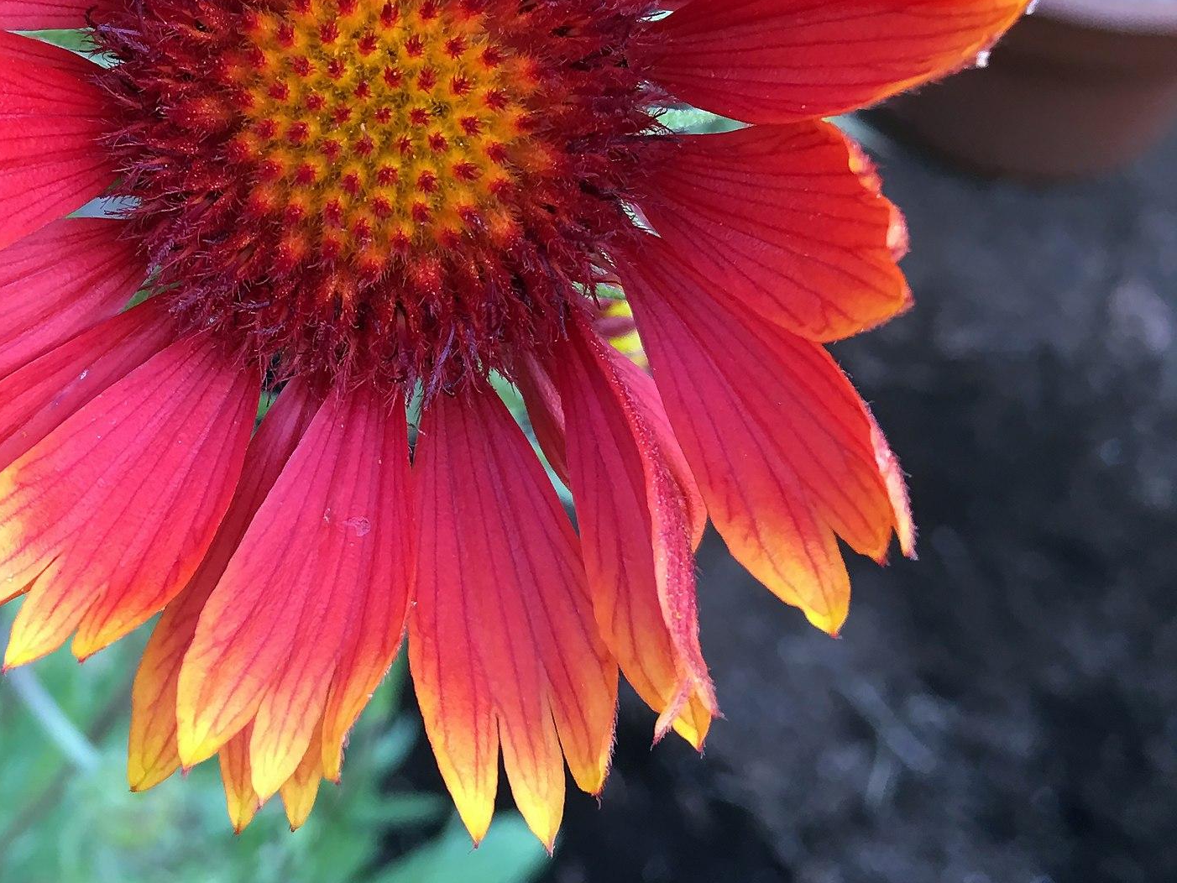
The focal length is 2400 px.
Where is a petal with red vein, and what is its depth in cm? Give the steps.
Pixel: (502, 618)
Edges: (464, 391), (546, 844)
Span in pixels = sqrt((546 - 464)**2 + (844 - 391)**2) = 460 px
True span ~ 2.6 cm
Distance from the camera = focal length * true span / span in pixels = 2400 * 2.6 / 460 = 13.6 cm
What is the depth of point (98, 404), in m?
0.139
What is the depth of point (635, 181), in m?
0.144
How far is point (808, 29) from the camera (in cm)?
12.9
